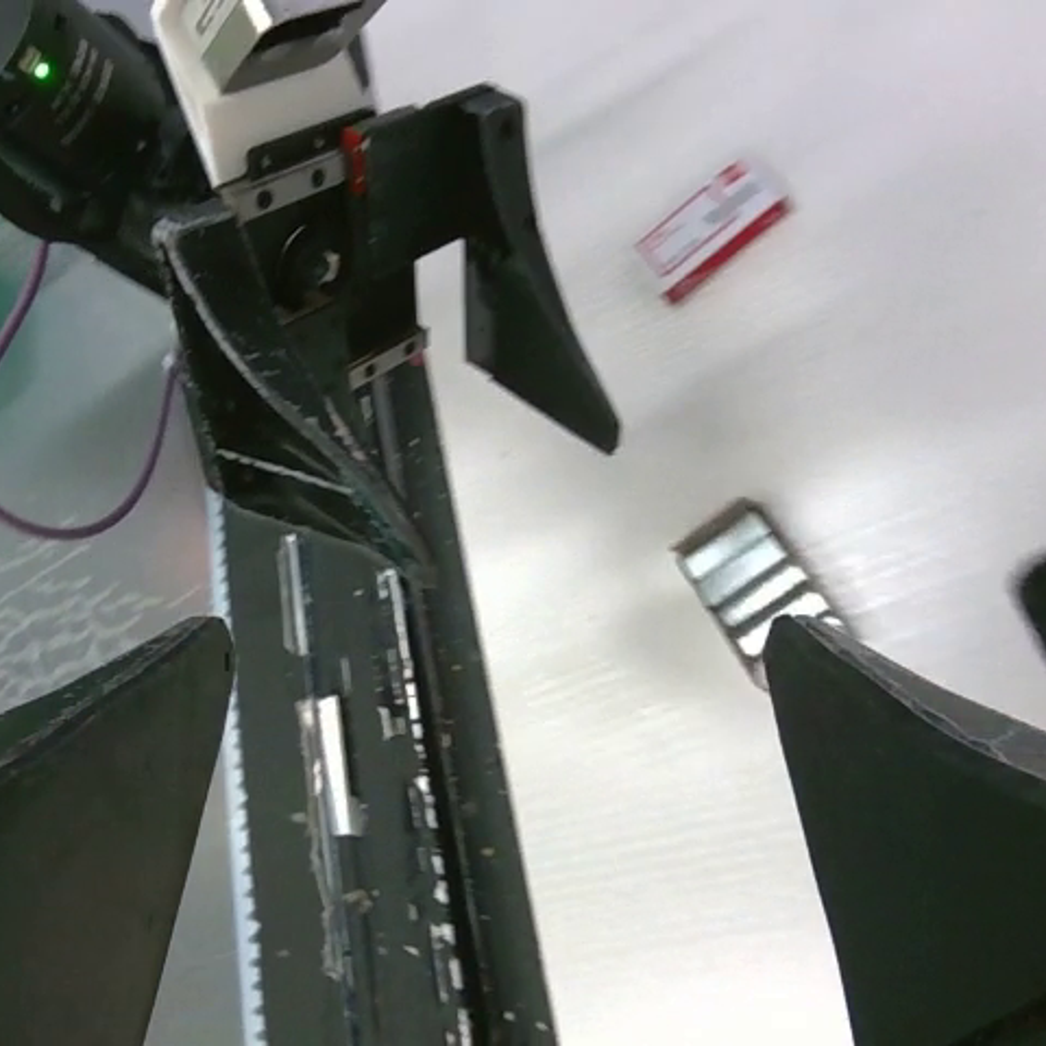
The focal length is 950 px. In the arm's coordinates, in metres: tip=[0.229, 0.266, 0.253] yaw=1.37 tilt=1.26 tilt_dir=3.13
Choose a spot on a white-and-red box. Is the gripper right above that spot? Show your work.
White-and-red box: pixel (737, 205)
Spot straight below the gripper: (833, 755)
Gap right in the image: about -0.014 m
Gap up in the image: about 0.244 m
Image right, in the arm's axes = (cos(yaw), sin(yaw)) = (cos(1.37), sin(1.37)) = (0.199, 0.980)
Image up, in the arm's axes = (-sin(yaw), cos(yaw)) = (-0.980, 0.199)
Move = gap right * image right + gap up * image up = -0.014 * (0.199, 0.980) + 0.244 * (-0.980, 0.199) = (-0.242, 0.035) m
Target = tip + move = (0.229, 0.266) + (-0.242, 0.035) = (-0.013, 0.301) m
Length of the move = sqrt((-0.242)^2 + 0.035^2) = 0.245 m
Lined up (within 0.02 m)? 0.245 >= 0.02, so no
